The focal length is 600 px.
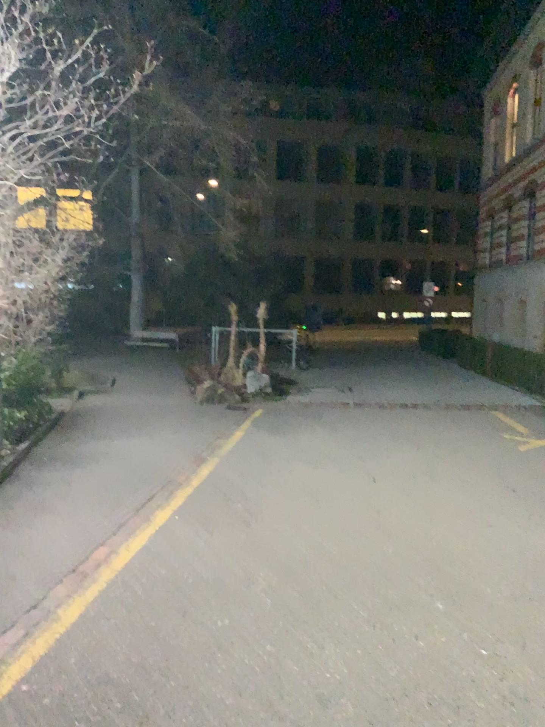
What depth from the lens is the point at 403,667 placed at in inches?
108

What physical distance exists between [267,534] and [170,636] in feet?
4.89

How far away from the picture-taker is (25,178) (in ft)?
14.8

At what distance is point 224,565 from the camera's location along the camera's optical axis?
390 cm

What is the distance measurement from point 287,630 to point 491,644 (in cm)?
99

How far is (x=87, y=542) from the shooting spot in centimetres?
425

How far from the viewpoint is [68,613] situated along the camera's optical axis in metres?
3.27

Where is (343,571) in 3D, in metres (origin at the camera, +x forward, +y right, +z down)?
(3.79, 0.45, 1.35)

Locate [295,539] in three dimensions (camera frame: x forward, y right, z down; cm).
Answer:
(432, 17, 131)

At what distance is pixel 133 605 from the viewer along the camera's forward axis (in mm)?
3363

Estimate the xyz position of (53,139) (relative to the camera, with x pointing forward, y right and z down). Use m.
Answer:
(4.34, -1.56, -1.55)

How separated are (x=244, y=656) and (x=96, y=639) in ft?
2.50

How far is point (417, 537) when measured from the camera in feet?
14.3

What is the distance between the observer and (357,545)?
4199 millimetres

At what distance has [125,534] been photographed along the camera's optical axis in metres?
4.43
